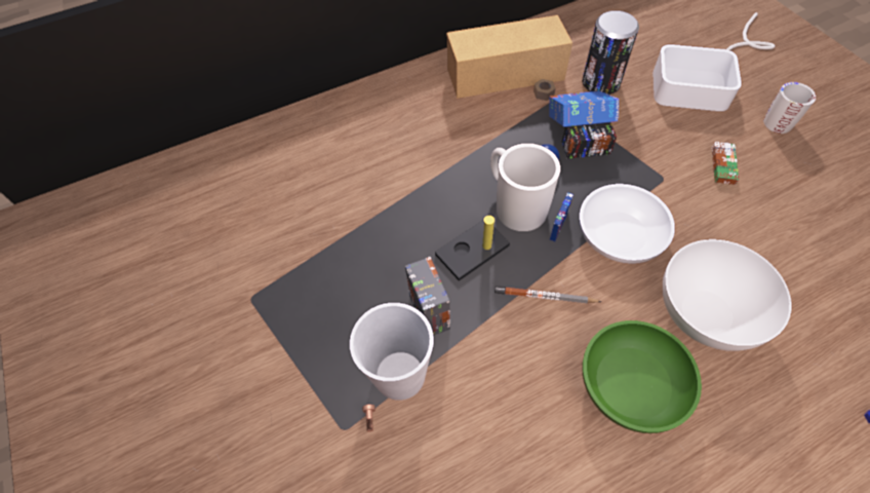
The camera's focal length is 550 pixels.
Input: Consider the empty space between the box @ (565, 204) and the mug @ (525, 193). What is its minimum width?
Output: 1.5 centimeters
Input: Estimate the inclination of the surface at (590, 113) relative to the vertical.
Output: 33 degrees
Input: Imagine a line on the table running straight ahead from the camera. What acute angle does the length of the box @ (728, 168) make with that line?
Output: 14 degrees
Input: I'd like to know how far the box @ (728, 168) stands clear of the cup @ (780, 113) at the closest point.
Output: 8.3 centimeters
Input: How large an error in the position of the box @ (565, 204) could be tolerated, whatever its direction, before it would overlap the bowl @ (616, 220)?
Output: 1.6 centimeters
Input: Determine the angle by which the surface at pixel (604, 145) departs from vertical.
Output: 0 degrees
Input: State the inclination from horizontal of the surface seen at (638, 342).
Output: 41 degrees
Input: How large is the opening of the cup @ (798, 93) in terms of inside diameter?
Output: 4.4 centimeters
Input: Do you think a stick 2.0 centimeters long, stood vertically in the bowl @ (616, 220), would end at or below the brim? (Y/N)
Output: Y
